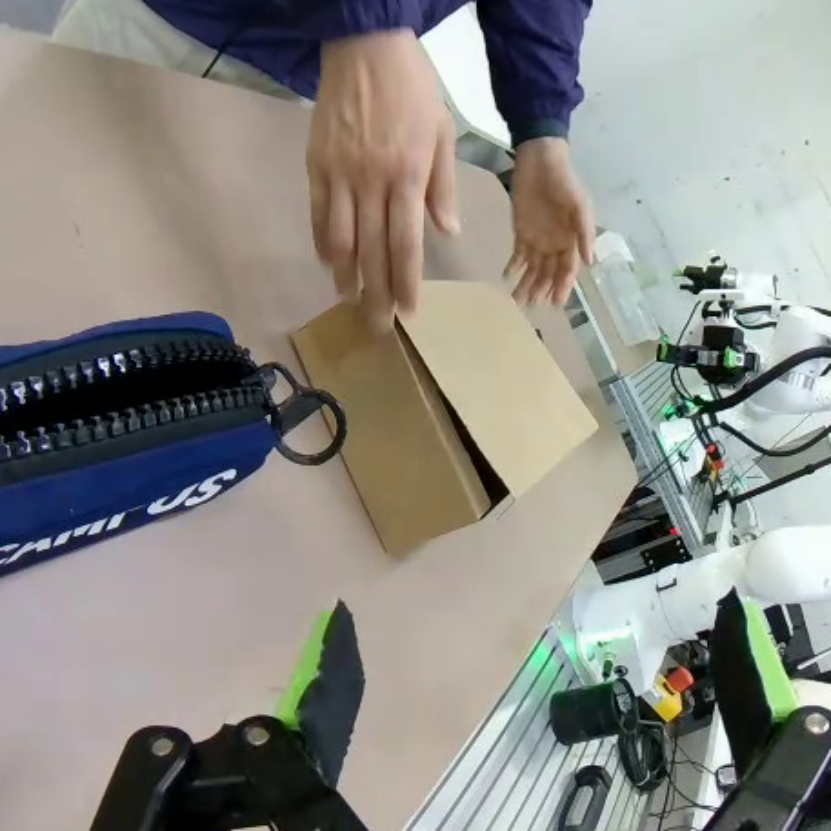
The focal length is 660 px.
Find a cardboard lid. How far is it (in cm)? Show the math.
Position in the image: (471, 335)
Endpoints: (434, 282), (556, 463)
Size in pixels = sqrt((556 - 434)**2 + (463 - 282)**2) = 218 px
Actual size ~ 17.6 cm
Distance = focal length * actual size / size in pixels = 660 * 17.6 / 218 = 53.3 cm
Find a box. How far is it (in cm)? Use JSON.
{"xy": [464, 411], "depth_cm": 45.1}
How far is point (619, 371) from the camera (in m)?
1.971
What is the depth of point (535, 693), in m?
0.834
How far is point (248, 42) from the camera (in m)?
0.561
